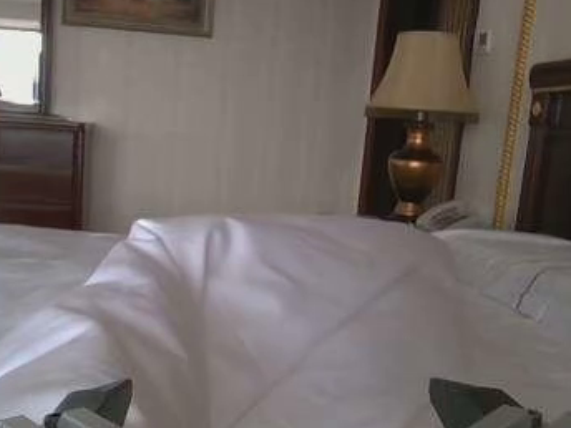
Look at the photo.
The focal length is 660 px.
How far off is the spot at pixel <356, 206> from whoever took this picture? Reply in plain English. The camera is 3.99 m from the spot at pixel <356, 206>.
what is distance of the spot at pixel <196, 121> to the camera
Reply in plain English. It's about 3.70 m away.
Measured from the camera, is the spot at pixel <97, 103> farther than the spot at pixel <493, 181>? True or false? true
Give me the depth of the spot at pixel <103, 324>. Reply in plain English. Roughly 0.34 m.
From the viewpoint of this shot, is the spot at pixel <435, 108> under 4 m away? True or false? true
